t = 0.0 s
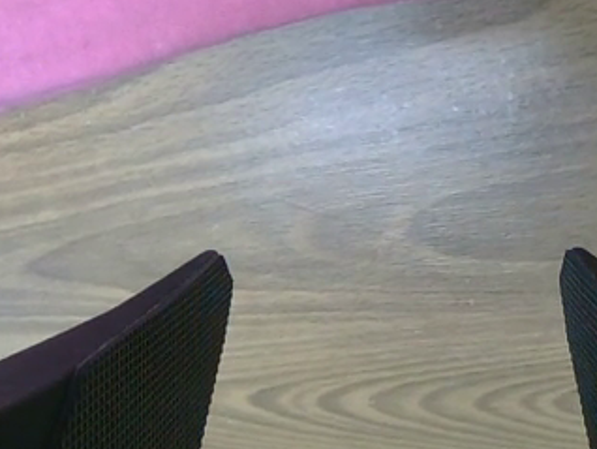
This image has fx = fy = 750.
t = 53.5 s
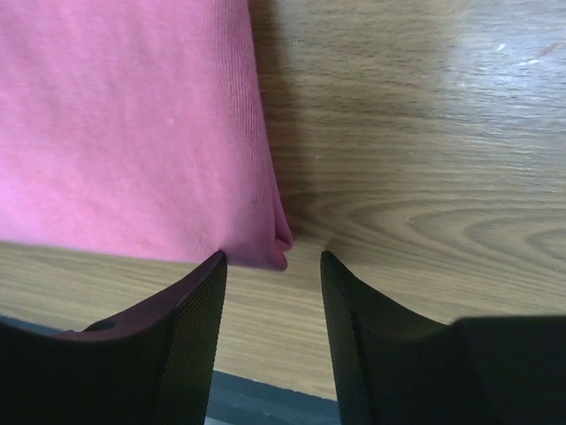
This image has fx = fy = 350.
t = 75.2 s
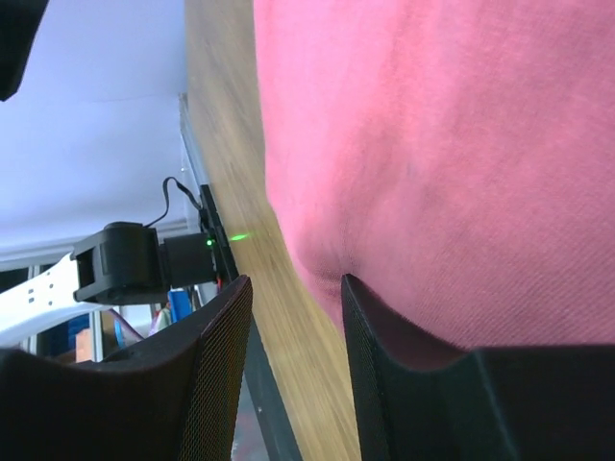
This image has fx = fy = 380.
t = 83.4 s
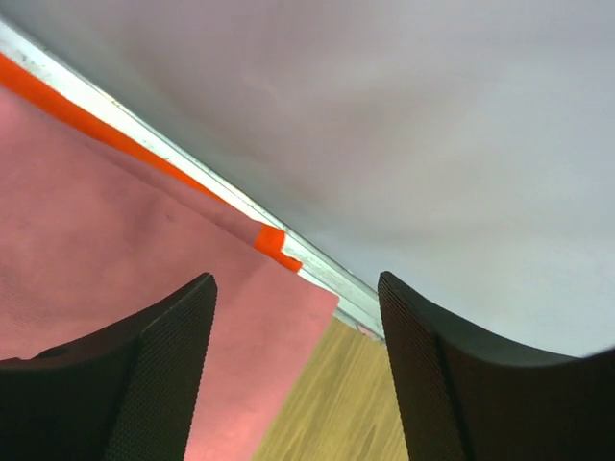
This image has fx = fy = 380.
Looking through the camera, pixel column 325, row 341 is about 28 cm away.
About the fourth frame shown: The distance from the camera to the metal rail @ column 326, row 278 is 29 cm.
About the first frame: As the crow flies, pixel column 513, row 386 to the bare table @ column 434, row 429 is 4 cm.
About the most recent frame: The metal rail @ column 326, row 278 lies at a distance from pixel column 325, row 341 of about 5 cm.
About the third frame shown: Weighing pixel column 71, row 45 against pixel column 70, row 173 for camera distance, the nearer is pixel column 71, row 45.
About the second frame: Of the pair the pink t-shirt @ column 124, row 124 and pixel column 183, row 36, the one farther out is the pink t-shirt @ column 124, row 124.
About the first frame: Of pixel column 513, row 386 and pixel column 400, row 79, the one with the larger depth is pixel column 513, row 386.
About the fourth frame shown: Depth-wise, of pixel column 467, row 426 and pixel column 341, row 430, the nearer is pixel column 467, row 426.
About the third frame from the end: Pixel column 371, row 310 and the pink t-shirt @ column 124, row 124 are 10 cm apart.
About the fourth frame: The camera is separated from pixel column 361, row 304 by 30 cm.
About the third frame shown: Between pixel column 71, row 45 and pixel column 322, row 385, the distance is 53 cm.
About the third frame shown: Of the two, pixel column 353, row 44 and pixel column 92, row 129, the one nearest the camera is pixel column 353, row 44.
